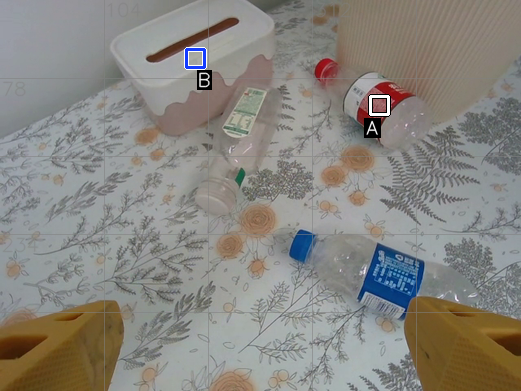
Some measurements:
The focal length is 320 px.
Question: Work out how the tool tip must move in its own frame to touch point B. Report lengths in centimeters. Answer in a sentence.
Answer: For the tool tip to get to point B, move it 7.7 centimetres to the left, 5.7 centimetres up and 33.6 centimetres forward.

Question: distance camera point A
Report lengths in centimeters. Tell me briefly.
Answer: Point A sits 35.3 centimetres from the camera.

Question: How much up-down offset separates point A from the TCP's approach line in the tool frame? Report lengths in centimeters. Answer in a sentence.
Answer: Relative to where the jaws point in the wrist view, point A is 1.1 centimetres up.

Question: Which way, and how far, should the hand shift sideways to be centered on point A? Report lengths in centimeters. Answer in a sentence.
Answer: In the left-right direction, point A is displaced from the claw by 13.0 centimetres to the right.

